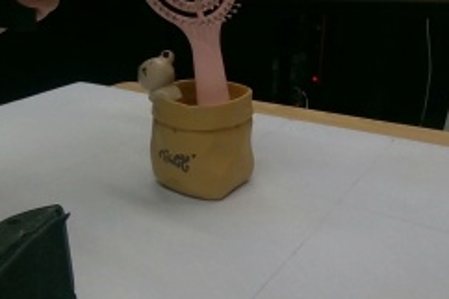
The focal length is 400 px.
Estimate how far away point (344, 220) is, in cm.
28.8
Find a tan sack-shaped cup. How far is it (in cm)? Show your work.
Position in the image: (201, 136)
Endpoints: (151, 140), (249, 140)
Apparent span = 249 - 151 = 98 px
True span ≈ 7.8 cm
Depth = focal length × true span / apparent span = 400 × 7.8 / 98 = 31.8 cm
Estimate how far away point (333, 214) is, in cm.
29.5
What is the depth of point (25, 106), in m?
0.553
